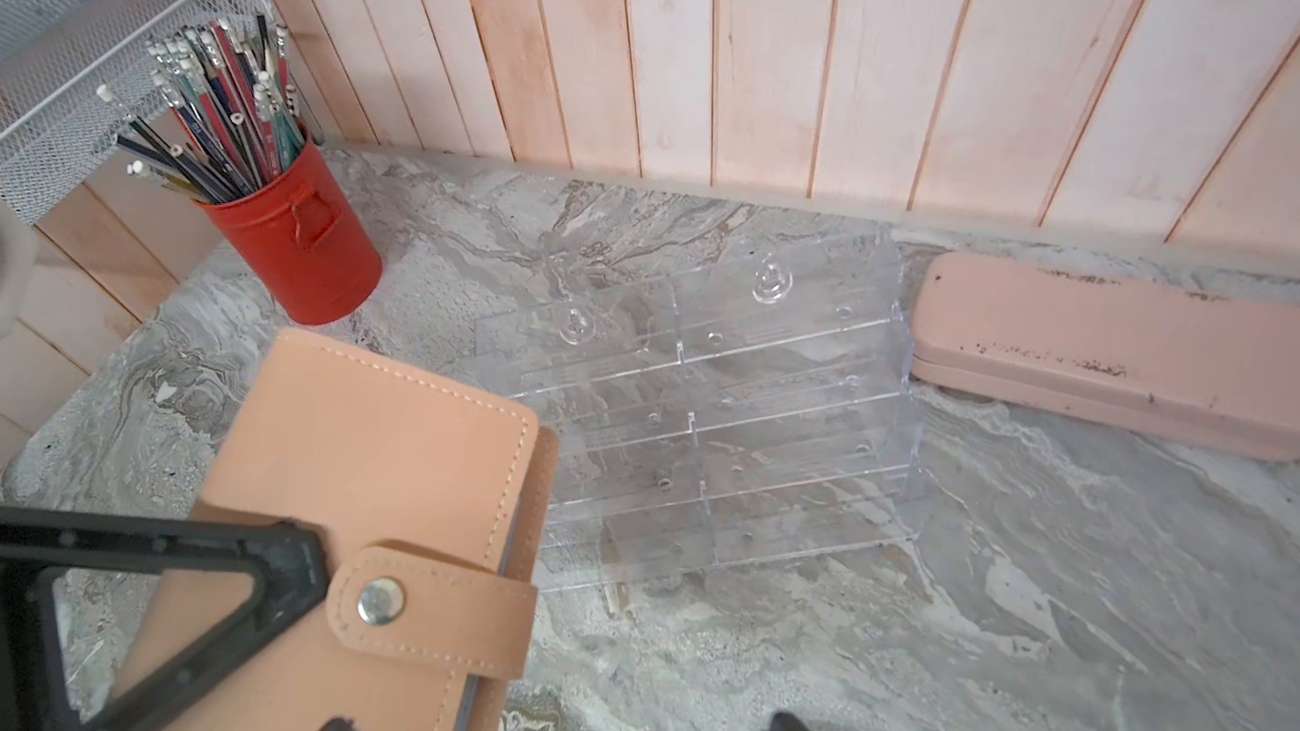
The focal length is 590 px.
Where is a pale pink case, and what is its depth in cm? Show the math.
Pixel: (1180, 365)
Edge pixels: (1118, 425), (1142, 280)
Size in pixels = sqrt((1142 - 1118)^2 + (425 - 280)^2) = 147 px
True size: about 7.2 cm
Distance = focal length * true size / size in pixels = 590 * 7.2 / 147 = 28.9 cm
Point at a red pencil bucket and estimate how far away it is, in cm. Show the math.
Pixel: (295, 233)
Edge pixels: (264, 187), (340, 318)
Size in pixels = sqrt((340 - 264)^2 + (318 - 187)^2) = 151 px
True size: about 10.9 cm
Distance = focal length * true size / size in pixels = 590 * 10.9 / 151 = 42.6 cm
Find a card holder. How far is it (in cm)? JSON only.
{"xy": [365, 449], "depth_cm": 13.7}
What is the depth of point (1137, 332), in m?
0.289
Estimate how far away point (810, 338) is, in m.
0.369
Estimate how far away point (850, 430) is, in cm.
33.1
